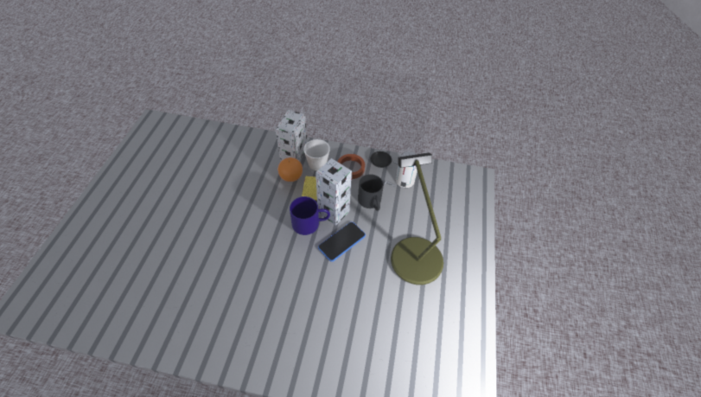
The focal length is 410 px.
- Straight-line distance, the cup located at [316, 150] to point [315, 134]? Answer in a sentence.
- The vector from the cup located at [316, 150] to point [315, 134] has a length of 1.1 m.
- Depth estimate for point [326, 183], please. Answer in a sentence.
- The camera is separated from point [326, 183] by 1.2 m.
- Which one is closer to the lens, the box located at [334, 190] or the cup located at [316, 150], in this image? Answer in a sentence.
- In the comparison between the box located at [334, 190] and the cup located at [316, 150], the closer to the camera is the box.
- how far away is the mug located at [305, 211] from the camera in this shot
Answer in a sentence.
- Judging by eye, the mug located at [305, 211] is 1.3 m from the camera.
